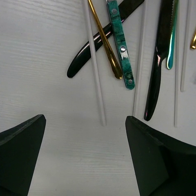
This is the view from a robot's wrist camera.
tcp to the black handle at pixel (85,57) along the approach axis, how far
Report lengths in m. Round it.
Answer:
Still 0.10 meters.
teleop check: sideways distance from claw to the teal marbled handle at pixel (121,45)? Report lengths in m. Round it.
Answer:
I'd say 0.04 meters right.
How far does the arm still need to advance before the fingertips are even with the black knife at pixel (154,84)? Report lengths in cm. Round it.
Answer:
About 9 centimeters.
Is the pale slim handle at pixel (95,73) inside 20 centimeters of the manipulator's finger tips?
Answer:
Yes.
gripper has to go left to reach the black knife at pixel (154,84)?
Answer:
No.
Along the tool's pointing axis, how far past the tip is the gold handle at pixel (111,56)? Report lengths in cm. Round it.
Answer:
Close to 10 centimeters.
